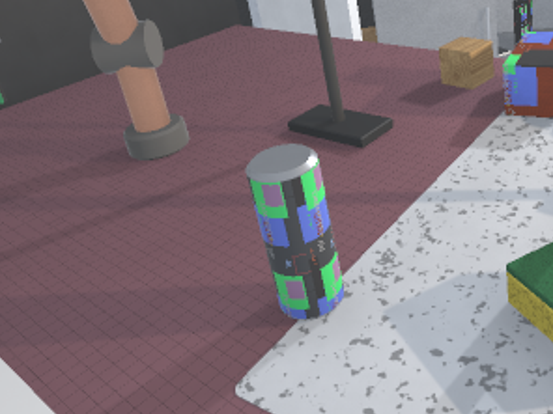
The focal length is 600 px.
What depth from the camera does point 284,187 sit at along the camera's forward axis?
1.418ft

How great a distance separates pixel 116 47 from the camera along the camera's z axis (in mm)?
758

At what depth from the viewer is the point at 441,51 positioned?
2.713 ft

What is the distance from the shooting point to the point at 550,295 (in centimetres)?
40.2

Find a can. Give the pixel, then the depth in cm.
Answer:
(296, 230), 45.1 cm

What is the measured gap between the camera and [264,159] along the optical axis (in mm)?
454

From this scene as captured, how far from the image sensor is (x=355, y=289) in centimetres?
51.5

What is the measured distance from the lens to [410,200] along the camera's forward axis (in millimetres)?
611

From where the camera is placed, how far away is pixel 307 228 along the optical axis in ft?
1.483

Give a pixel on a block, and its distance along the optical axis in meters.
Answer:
(466, 62), 0.801 meters
